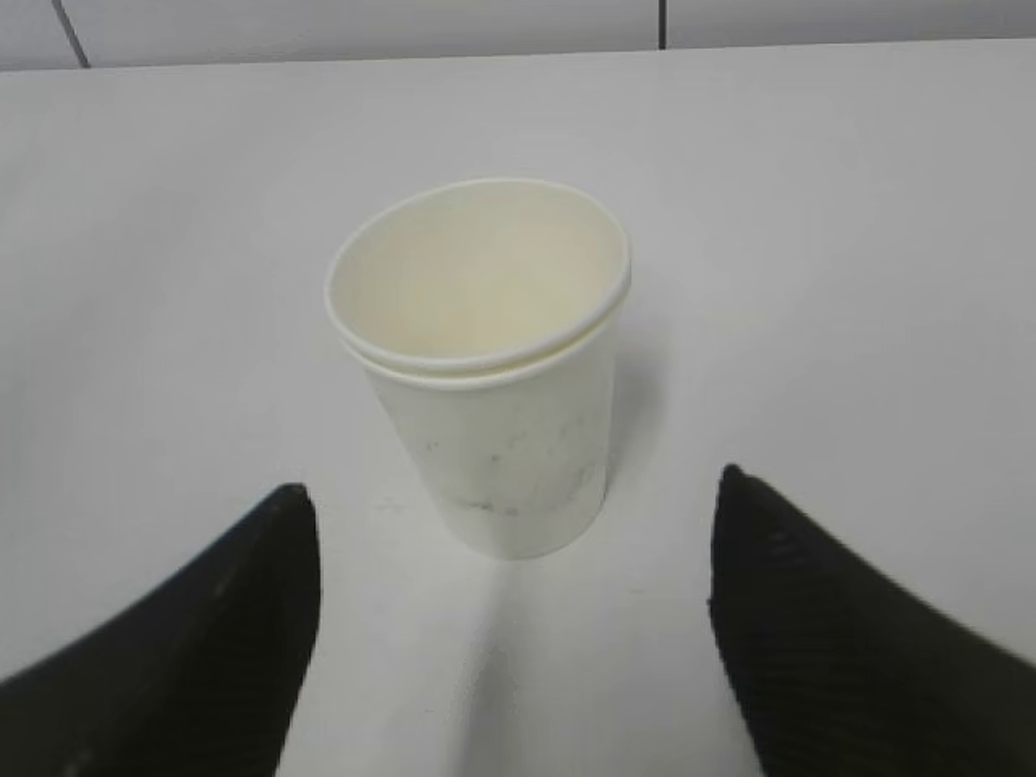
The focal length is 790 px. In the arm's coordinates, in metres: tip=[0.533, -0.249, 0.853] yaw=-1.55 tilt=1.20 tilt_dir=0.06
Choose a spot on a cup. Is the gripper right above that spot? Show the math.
Cup: at (486, 374)
Spot straight below the gripper: (551, 735)
Gap right in the picture ~ -0.006 m
Gap up in the picture ~ 0.046 m
Picture right, in the arm's axes = (cos(yaw), sin(yaw)) = (cos(-1.55), sin(-1.55)) = (0.021, -1.000)
Picture up, in the arm's axes = (-sin(yaw), cos(yaw)) = (1.000, 0.021)
Move = gap right * picture right + gap up * picture up = -0.006 * (0.021, -1.000) + 0.046 * (1.000, 0.021) = (0.046, 0.007) m
Goal = tip + move = (0.533, -0.249) + (0.046, 0.007) = (0.579, -0.242) m
Length of the move = sqrt(0.046**2 + 0.007**2) = 0.047 m
Lined up (within 0.02 m)? 0.047 >= 0.02, so no
